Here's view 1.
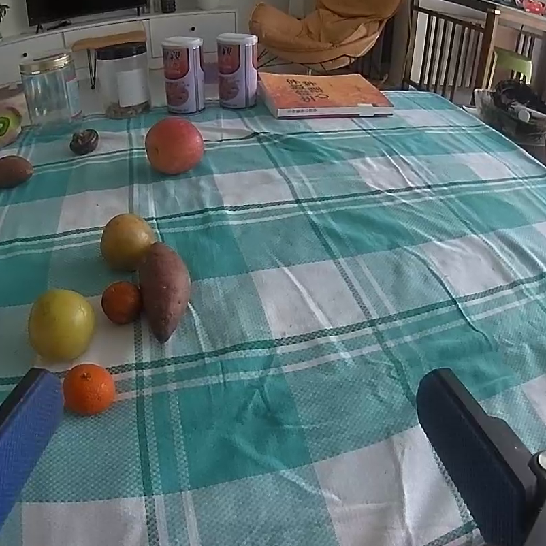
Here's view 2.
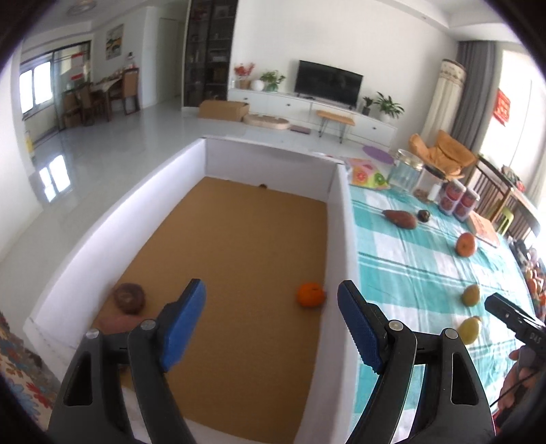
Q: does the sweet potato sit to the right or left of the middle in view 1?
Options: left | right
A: left
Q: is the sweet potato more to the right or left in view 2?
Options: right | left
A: left
